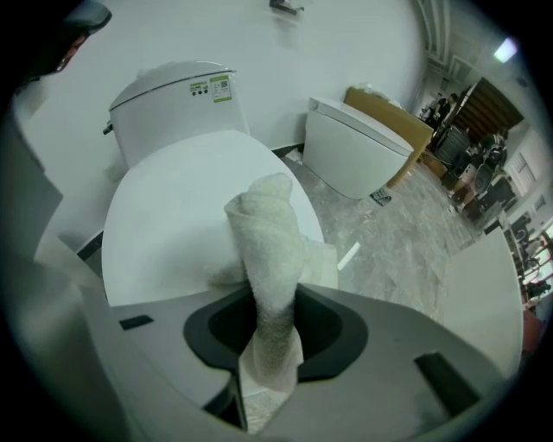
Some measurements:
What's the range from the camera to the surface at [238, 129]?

14.2 inches

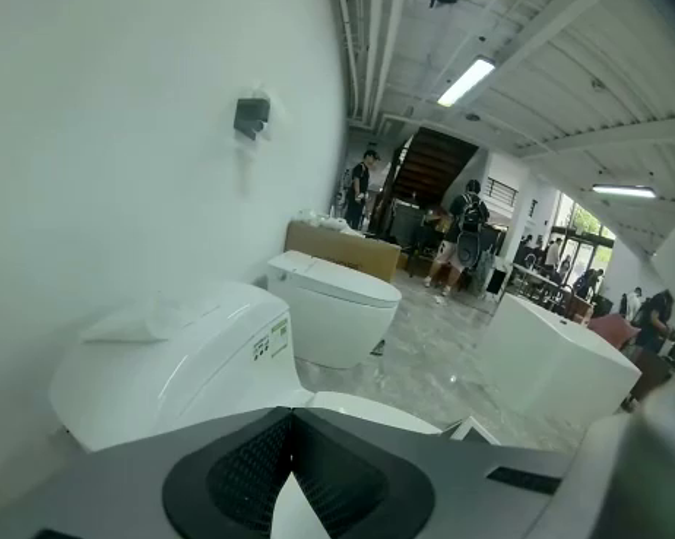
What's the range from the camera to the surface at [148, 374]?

5.7 inches

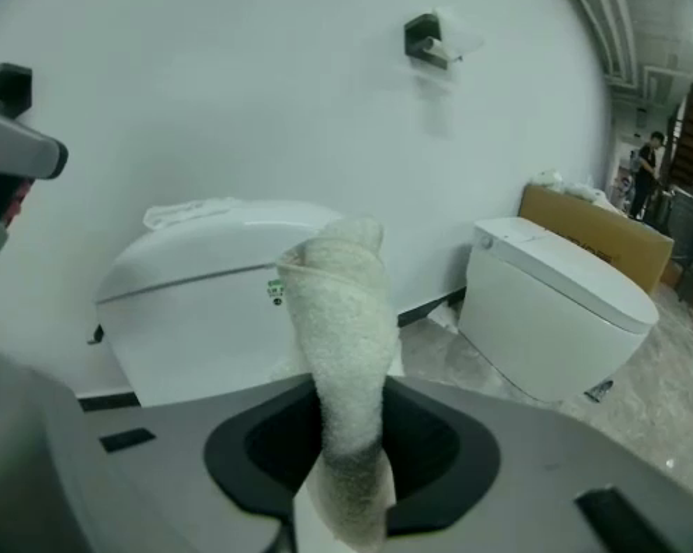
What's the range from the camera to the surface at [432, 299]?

38.8 inches

